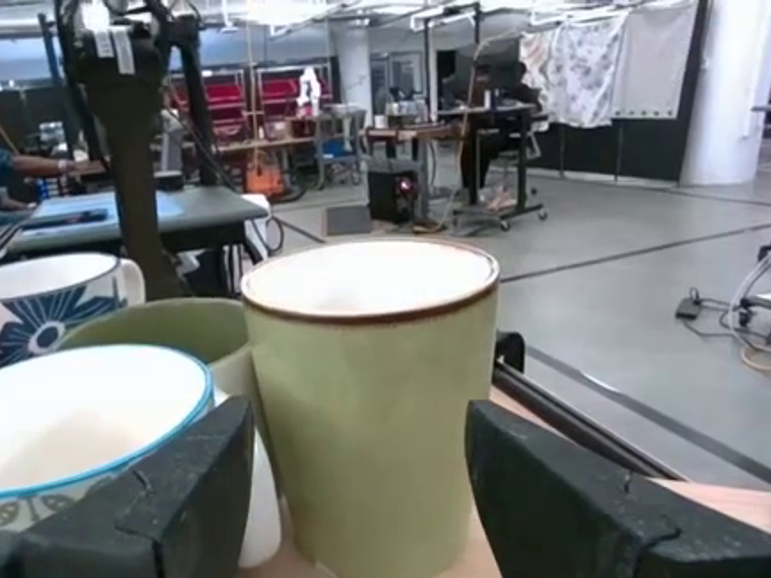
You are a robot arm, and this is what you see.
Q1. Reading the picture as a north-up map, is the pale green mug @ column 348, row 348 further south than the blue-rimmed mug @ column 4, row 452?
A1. No.

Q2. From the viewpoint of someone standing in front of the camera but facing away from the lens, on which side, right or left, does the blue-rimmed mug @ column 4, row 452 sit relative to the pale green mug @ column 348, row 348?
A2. Left.

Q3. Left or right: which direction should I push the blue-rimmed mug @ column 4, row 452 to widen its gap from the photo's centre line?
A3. Left.

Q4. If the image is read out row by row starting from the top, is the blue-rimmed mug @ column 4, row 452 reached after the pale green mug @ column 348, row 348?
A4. Yes.

